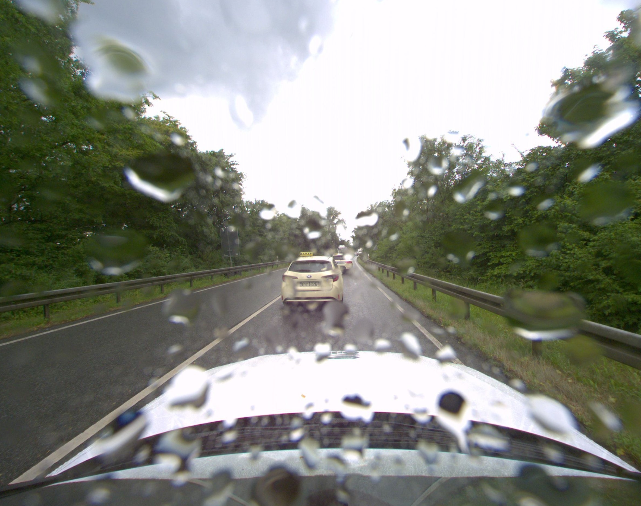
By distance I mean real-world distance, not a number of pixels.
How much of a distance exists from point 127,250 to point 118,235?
343 cm

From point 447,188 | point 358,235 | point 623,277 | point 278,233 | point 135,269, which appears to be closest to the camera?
point 623,277

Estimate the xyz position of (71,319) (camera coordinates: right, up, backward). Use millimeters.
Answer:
(-6030, -1608, -6746)

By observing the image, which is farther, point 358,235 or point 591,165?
point 358,235

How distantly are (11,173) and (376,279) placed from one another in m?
14.5

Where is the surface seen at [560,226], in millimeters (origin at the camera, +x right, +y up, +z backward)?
(6073, 666, -6353)

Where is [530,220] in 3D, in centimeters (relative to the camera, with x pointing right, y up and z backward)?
(725, 111, -872)

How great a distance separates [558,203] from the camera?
272 inches

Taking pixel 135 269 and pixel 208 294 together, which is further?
pixel 135 269

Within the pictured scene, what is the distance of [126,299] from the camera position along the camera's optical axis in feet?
32.2

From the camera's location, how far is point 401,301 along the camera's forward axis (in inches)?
307

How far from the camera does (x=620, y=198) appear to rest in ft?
19.3

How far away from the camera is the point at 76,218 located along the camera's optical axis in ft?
43.2

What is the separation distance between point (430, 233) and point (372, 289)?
36.4 feet

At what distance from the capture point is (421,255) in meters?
18.9

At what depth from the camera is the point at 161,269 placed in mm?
13292

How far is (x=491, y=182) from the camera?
1148 centimetres

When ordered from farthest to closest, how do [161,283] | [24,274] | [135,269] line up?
[135,269]
[161,283]
[24,274]

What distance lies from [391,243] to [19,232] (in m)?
26.7

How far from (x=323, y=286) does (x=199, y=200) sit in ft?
47.3

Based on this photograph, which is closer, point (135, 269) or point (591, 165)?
point (591, 165)

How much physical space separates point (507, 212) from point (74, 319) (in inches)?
540

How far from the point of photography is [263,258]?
1193 inches
